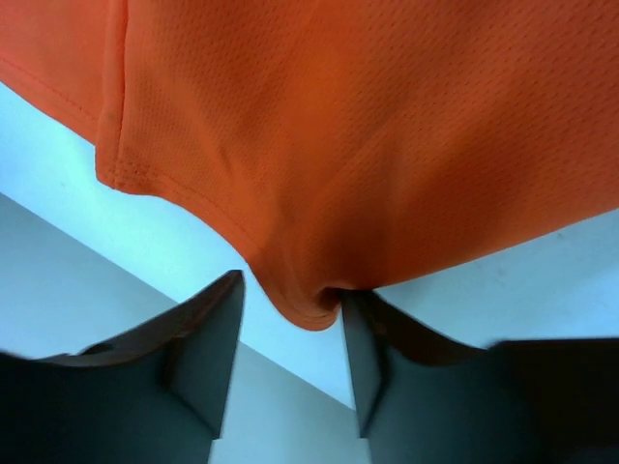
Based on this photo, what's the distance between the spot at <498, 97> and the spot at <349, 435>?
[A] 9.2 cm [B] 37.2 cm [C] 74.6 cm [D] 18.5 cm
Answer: B
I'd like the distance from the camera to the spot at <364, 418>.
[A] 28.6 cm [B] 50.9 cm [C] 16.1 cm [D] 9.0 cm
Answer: D
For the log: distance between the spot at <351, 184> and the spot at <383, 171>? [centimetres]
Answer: 1.0 cm
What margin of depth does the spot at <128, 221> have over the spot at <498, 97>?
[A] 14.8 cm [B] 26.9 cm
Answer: A
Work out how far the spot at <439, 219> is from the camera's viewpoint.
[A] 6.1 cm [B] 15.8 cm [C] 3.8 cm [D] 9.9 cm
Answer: D
